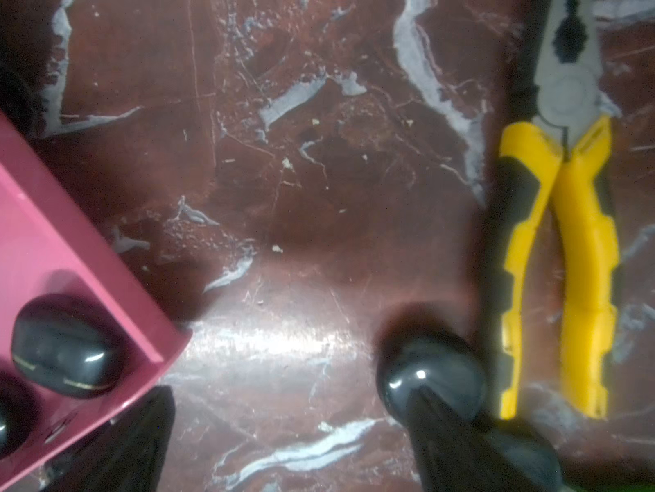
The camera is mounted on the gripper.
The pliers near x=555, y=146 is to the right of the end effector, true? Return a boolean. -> True
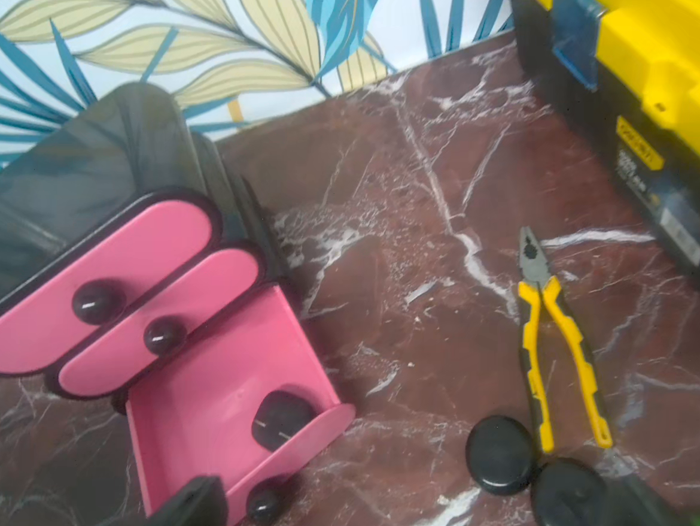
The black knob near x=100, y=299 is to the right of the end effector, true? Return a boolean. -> False
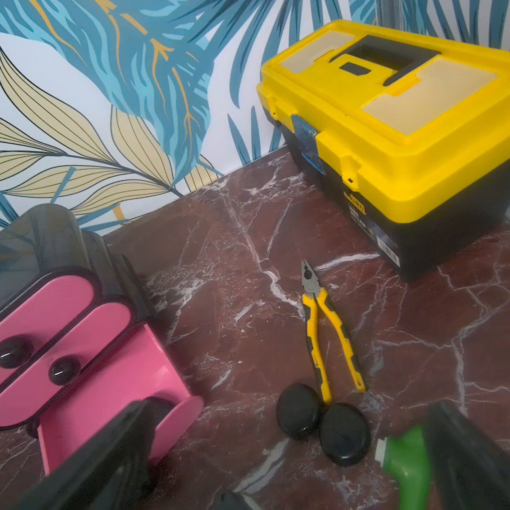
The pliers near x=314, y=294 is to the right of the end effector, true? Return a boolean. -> True
